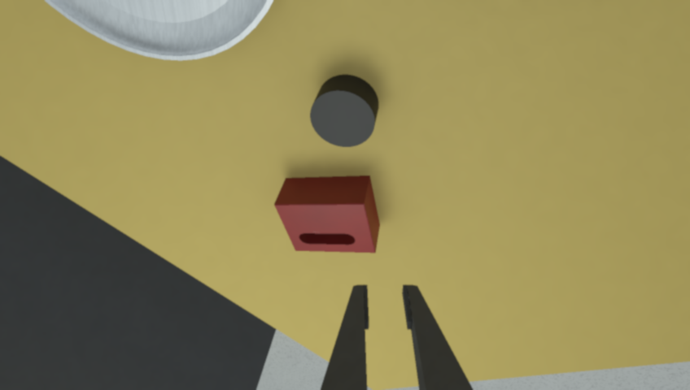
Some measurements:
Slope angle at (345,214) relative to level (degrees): 0
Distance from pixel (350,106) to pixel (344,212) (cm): 7.2
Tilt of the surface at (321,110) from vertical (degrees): 90
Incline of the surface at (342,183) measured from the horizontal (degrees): 90
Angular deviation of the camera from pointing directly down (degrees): 46
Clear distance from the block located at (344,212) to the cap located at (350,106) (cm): 3.7
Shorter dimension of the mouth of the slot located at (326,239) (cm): 1.2
